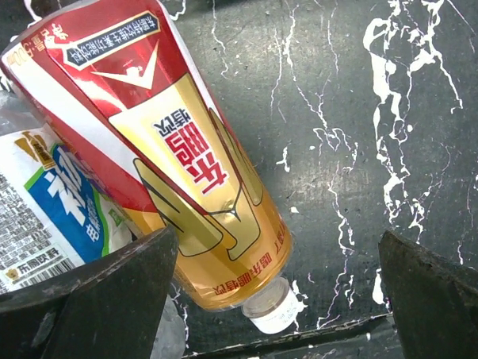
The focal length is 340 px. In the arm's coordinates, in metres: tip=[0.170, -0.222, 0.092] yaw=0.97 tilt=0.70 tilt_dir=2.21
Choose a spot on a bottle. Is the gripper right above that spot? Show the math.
Bottle: at (98, 65)
Where the gripper would land: (267, 225)
Gap right in the picture: about -0.064 m
Gap up in the picture: about 0.069 m
Picture right, in the arm's axes = (cos(yaw), sin(yaw)) = (cos(0.97), sin(0.97)) = (0.565, 0.825)
Picture up, in the arm's axes = (-sin(yaw), cos(yaw)) = (-0.825, 0.565)
Move = gap right * picture right + gap up * picture up = -0.064 * (0.565, 0.825) + 0.069 * (-0.825, 0.565) = (-0.093, -0.014) m
Goal = tip + move = (0.170, -0.222) + (-0.093, -0.014) = (0.077, -0.236) m
Distance to move = sqrt((-0.093)^2 + (-0.014)^2) = 0.094 m
Lined up (within 0.02 m)? 0.094 >= 0.02, so no
